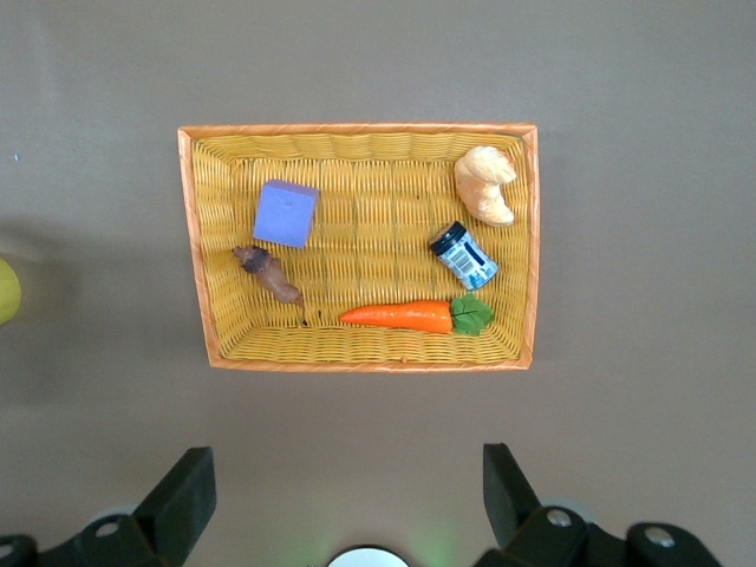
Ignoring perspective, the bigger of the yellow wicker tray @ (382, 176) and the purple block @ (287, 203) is the yellow wicker tray.
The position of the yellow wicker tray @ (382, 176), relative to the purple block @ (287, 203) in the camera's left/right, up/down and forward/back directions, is 105 mm to the right, 42 mm up and 50 mm forward.
